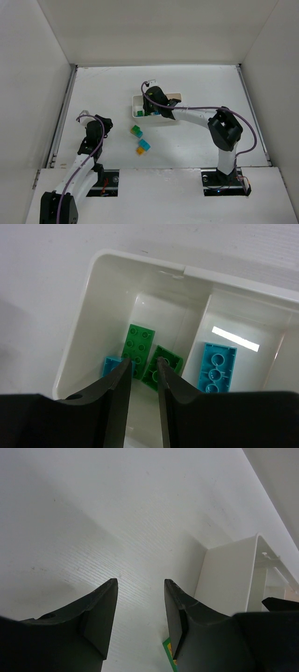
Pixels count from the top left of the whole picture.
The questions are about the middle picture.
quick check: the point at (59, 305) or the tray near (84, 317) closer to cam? The tray near (84, 317), by the look of it.
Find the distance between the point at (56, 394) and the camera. 0.162 m, roughly.
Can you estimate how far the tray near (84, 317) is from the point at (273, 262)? roughly 0.208 m
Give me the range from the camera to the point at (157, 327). 0.230 m from the camera.
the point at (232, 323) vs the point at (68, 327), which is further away Looks like the point at (68, 327).
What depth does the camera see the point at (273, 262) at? Somewhere near 0.202 m.
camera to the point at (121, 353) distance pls The depth is 0.236 m.
